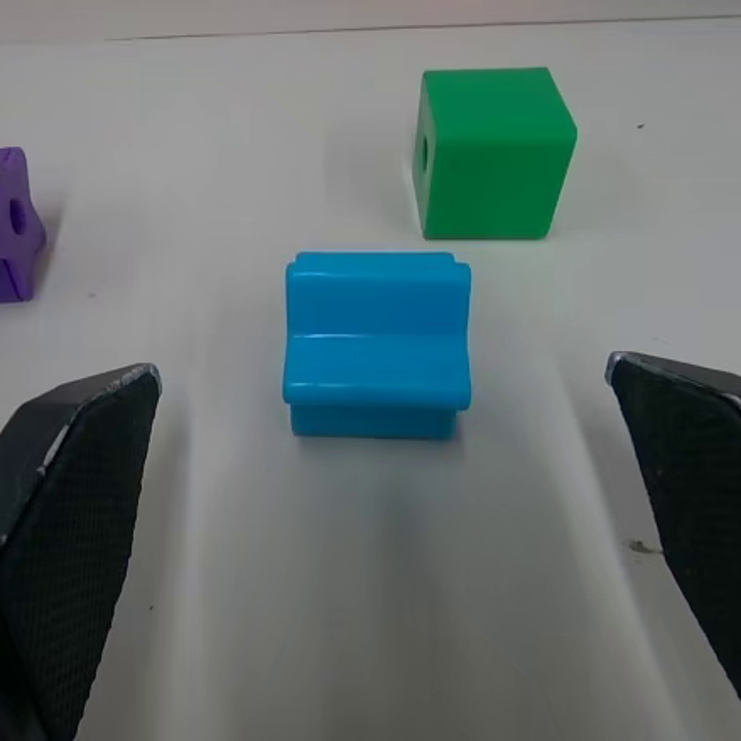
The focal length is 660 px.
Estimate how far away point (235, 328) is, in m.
0.14
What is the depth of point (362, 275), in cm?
10.9
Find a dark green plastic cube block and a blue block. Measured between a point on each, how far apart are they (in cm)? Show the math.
Dark green plastic cube block: pixel (495, 142), depth ≈ 14.1 cm
Blue block: pixel (375, 365), depth ≈ 11.0 cm
Difference across the image ≈ 5.4 cm
Depth difference = 14.1 - 11.0 = 3.1 cm
Total distance = √(difference across the image² + depth difference²) = √(5.4² + 3.1²) = 6.2 cm
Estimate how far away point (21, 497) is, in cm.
6.2
